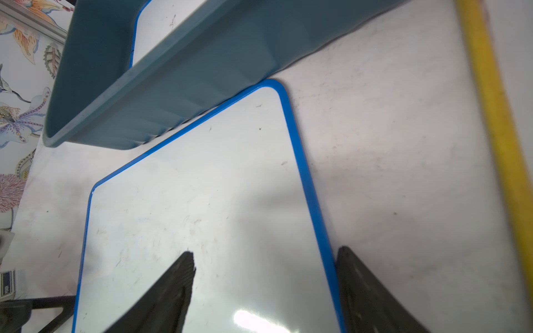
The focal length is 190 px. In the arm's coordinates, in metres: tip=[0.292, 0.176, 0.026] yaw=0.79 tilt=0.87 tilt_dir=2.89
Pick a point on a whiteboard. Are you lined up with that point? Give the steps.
Whiteboard: at (215, 194)
Going straight down, the gripper lands at: (280, 258)
Error right in the image ≈ -0.054 m
Error up in the image ≈ 0.038 m
Image right, in the arm's axes = (cos(yaw), sin(yaw)) = (cos(0.79), sin(0.79)) = (0.704, 0.710)
Image up, in the arm's axes = (-sin(yaw), cos(yaw)) = (-0.710, 0.704)
Move = error right × image right + error up × image up = -0.054 × (0.704, 0.710) + 0.038 × (-0.710, 0.704) = (-0.065, -0.012) m
New position = tip + move = (0.292, 0.176) + (-0.065, -0.012) = (0.227, 0.164) m
Distance to move = √((-0.065)² + (-0.012)²) = 0.066 m
Lined up (within 0.02 m)? 0.066 ≥ 0.02, so no
